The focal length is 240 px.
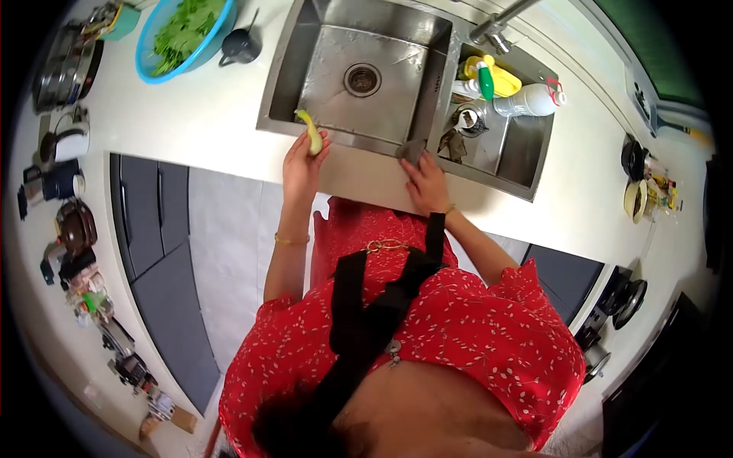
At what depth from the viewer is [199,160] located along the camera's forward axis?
48.9 cm

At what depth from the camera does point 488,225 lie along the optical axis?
568mm

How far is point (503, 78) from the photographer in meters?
0.429

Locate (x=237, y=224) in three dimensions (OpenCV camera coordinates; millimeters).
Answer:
(-812, 59, 1340)

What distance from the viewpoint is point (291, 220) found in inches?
14.16

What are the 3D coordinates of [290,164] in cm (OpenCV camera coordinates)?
(-11.4, -7.8, 34.5)

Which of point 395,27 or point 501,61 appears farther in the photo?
point 395,27

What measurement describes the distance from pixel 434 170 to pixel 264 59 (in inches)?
18.55

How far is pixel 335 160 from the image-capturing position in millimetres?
508

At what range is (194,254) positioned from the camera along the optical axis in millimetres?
1367

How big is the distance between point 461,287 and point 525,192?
1.614 feet

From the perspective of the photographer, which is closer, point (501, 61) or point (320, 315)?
point (320, 315)

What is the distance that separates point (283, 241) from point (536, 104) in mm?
685

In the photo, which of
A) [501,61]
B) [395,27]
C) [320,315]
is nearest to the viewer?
[320,315]

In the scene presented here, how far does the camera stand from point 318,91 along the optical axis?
0.632 meters

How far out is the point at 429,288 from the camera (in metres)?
0.227

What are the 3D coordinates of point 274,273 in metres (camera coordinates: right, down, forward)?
(-0.149, 0.095, 0.359)

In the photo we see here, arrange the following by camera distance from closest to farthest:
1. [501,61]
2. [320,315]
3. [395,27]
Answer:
1. [320,315]
2. [501,61]
3. [395,27]

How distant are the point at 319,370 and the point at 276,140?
1.562ft

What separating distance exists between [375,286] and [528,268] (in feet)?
0.757

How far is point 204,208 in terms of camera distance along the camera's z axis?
122.1 centimetres

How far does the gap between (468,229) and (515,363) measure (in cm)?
32.2
